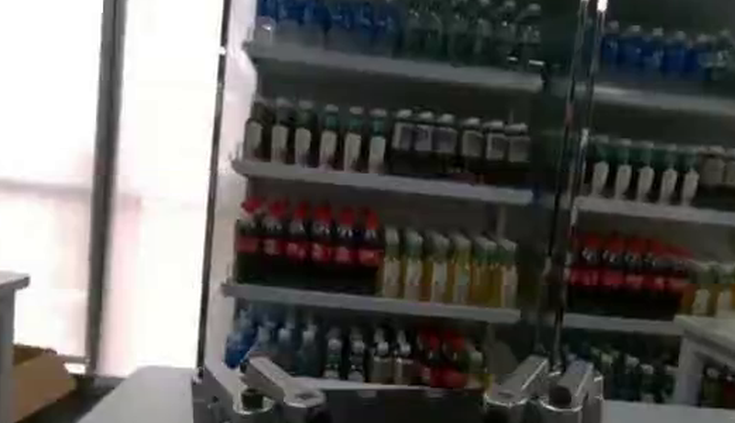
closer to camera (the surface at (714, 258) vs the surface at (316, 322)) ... The surface at (316, 322)
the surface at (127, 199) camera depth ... 6.4 ft
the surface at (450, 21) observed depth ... 4.7 ft
